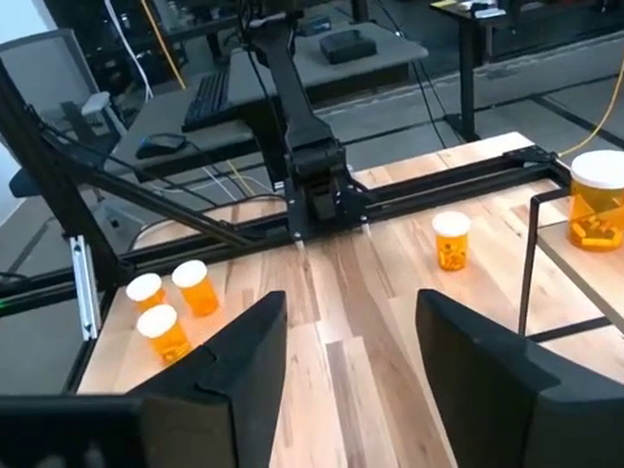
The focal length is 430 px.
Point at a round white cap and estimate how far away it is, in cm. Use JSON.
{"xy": [190, 272], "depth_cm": 55.8}
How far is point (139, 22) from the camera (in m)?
2.834
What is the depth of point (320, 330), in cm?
51.4
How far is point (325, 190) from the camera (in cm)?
65.0
